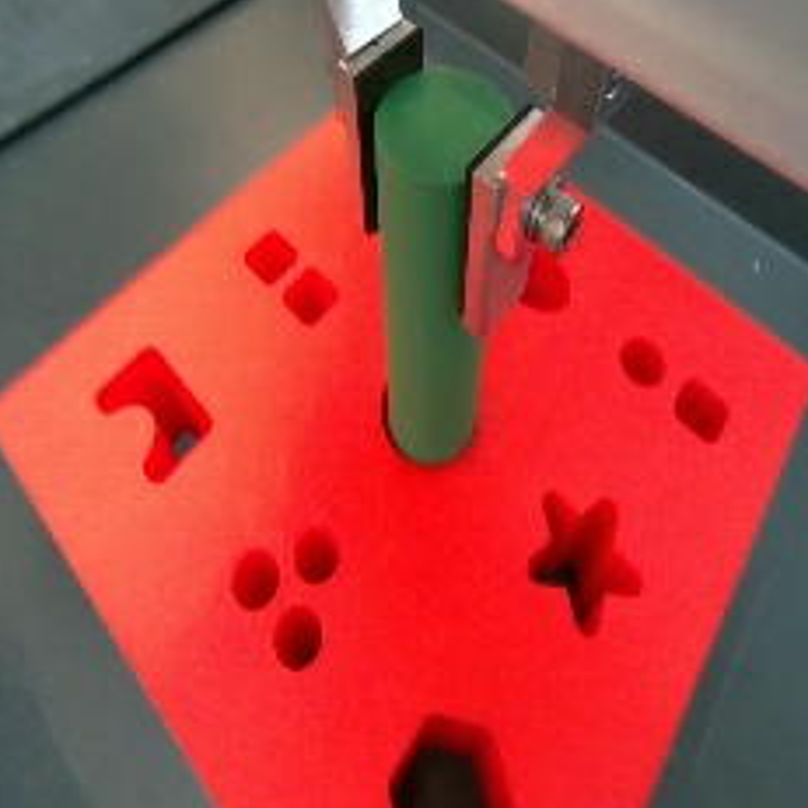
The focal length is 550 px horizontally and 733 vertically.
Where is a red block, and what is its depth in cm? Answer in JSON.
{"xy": [309, 606], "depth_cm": 16.9}
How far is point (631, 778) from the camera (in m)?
0.151
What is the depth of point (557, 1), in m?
0.079
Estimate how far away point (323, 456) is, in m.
0.192
